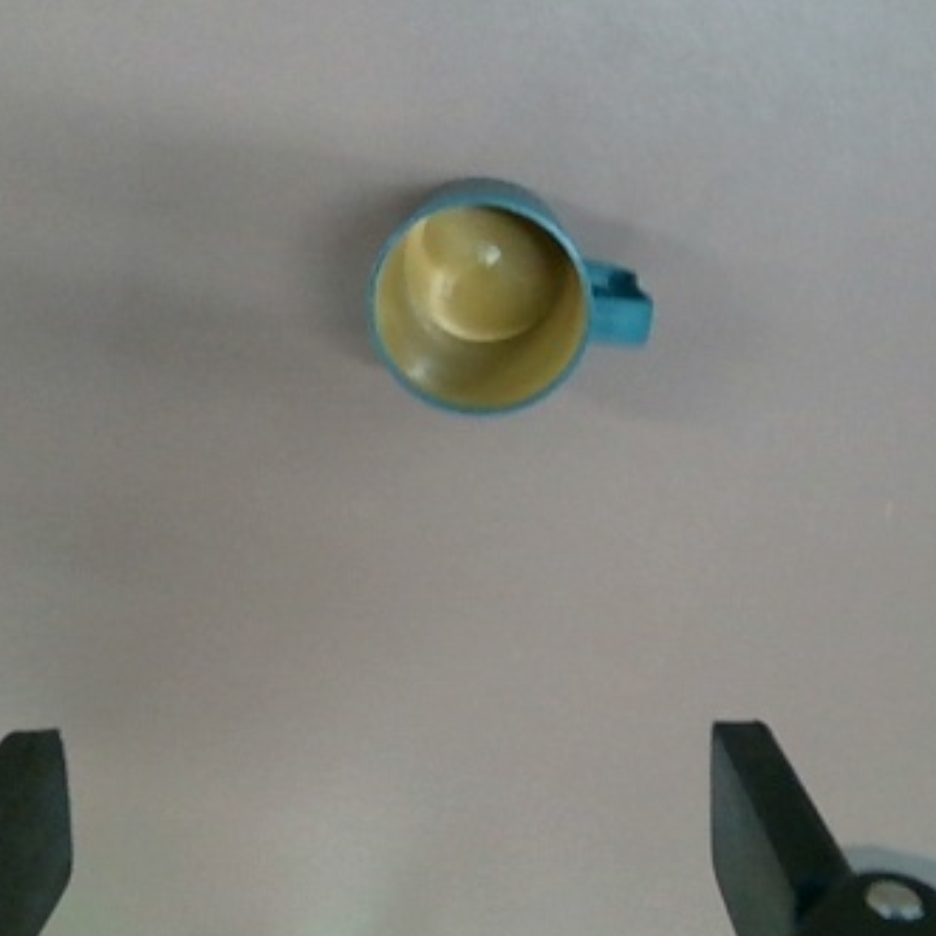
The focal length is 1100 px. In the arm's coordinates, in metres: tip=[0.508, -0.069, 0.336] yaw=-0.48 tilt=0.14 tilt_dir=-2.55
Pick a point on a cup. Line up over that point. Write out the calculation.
Cup: at (490, 306)
Spot straight below the gripper: (480, 306)
Error right in the picture ≈ 0.004 m
Error up in the picture ≈ 0.000 m
Picture right, in the arm's axes = (cos(yaw), sin(yaw)) = (cos(-0.48), sin(-0.48)) = (0.887, -0.462)
Picture up, in the arm's axes = (-sin(yaw), cos(yaw)) = (0.462, 0.887)
Move = error right × picture right + error up × picture up = 0.004 × (0.887, -0.462) + 0.000 × (0.462, 0.887) = (0.004, -0.002) m
Target = tip + move = (0.508, -0.069) + (0.004, -0.002) = (0.512, -0.071) m
Distance to move = √(0.004² + (-0.002)²) = 0.004 m
Already lined up (within 0.02 m)? 0.004 < 0.02, so yes
